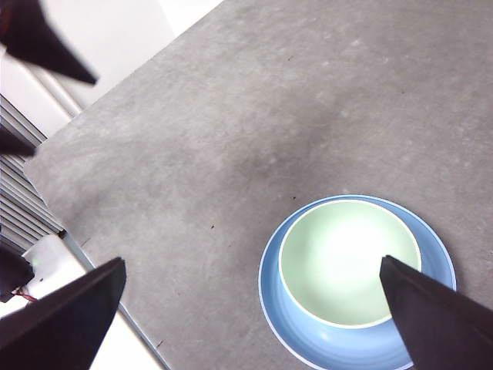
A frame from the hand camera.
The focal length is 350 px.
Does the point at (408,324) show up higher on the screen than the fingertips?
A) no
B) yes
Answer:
A) no
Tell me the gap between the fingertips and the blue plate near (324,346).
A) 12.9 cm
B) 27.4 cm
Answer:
B) 27.4 cm
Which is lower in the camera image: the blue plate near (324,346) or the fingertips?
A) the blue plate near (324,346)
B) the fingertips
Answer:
A) the blue plate near (324,346)
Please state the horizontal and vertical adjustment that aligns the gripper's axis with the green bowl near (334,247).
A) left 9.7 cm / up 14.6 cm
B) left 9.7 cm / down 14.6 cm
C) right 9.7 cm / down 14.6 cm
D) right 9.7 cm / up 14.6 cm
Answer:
C) right 9.7 cm / down 14.6 cm
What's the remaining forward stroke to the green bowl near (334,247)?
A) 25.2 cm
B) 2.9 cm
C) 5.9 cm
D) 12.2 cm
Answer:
A) 25.2 cm
